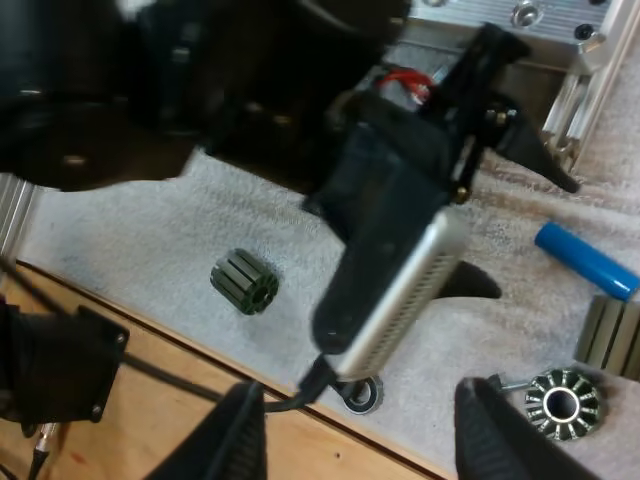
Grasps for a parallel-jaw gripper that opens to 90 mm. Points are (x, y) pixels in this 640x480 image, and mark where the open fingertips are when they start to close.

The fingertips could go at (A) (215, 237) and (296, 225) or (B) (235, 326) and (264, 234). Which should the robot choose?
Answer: B

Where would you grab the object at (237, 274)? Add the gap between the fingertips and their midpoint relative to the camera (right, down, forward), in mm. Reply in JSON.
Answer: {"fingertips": [[249, 329], [256, 237]], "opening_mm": 77, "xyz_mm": [-62, 28, 504]}

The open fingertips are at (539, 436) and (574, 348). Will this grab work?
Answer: Yes

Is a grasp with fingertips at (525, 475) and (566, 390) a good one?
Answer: No

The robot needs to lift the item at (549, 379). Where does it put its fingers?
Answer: [[554, 352], [590, 453]]

